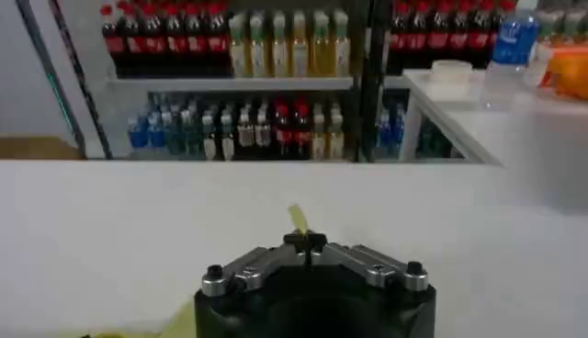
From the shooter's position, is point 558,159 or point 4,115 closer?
point 558,159

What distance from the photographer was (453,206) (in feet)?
1.155

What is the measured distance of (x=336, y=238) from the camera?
30.8 centimetres

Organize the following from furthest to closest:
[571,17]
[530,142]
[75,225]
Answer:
[571,17]
[530,142]
[75,225]

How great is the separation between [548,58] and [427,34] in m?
0.393

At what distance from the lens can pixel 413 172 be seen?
41.7 cm

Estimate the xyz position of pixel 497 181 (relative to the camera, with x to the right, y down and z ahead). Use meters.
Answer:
(0.262, 0.009, 0.396)

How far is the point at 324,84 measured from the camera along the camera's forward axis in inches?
42.50

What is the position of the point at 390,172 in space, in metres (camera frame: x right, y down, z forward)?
(0.127, -0.004, 0.418)

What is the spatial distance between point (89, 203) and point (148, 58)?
0.885 meters

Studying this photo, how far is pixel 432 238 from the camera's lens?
307 millimetres

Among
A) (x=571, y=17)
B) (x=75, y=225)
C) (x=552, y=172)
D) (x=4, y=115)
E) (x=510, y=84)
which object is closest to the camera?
(x=75, y=225)

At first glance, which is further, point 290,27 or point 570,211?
point 290,27

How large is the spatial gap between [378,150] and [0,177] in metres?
1.065

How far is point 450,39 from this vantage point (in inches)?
40.42

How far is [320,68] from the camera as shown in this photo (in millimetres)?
1078

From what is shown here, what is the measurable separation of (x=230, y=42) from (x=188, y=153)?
1.509 feet

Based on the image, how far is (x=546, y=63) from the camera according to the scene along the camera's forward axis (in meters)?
0.740

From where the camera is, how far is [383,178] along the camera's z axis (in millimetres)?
404

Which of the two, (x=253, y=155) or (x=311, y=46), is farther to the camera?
(x=253, y=155)

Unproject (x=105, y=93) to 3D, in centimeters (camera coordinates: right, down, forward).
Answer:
(-71.0, -30.0, 111.2)

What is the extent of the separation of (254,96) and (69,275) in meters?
1.139

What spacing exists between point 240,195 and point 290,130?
812 mm
